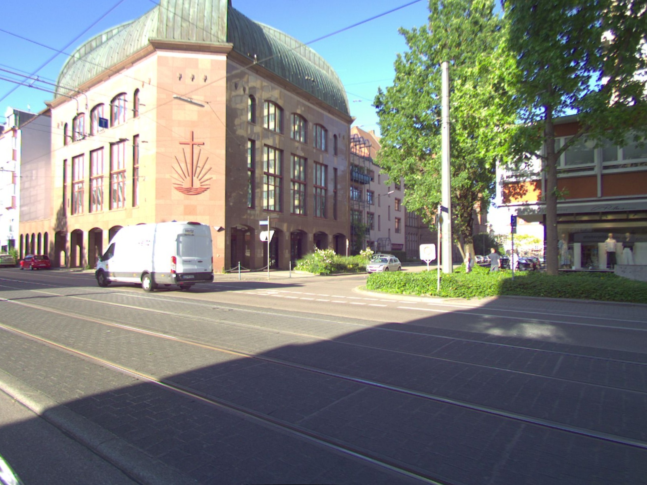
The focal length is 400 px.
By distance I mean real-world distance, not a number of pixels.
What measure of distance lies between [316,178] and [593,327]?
108 feet

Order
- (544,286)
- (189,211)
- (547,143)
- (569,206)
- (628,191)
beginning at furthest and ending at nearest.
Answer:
1. (189,211)
2. (569,206)
3. (628,191)
4. (547,143)
5. (544,286)

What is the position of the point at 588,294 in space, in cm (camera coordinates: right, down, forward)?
(877, 166, 1407)

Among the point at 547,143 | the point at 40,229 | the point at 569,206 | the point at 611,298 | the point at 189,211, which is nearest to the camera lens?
the point at 611,298

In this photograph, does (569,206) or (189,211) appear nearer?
(569,206)

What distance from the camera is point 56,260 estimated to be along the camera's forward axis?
38668 mm

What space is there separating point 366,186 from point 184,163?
3608cm

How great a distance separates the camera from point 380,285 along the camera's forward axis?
17.2m

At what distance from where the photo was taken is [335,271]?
3132 cm

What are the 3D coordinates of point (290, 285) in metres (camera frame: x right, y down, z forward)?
(-1.75, 2.20, 20.99)

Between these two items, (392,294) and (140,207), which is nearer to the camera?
(392,294)

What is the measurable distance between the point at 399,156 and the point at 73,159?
30.2 metres

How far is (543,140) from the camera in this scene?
17446 mm

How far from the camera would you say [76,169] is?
3669 cm

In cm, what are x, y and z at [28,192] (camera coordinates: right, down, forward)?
(-3505, -573, 4572)

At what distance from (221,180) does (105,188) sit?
37.7ft

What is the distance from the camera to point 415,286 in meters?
15.5

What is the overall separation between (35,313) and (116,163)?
26.3 m

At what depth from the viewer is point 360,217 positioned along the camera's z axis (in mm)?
55806

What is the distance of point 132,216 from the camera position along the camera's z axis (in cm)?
2999

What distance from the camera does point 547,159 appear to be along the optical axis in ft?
69.5

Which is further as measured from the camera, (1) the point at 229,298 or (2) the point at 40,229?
(2) the point at 40,229

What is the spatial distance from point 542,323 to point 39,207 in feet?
178
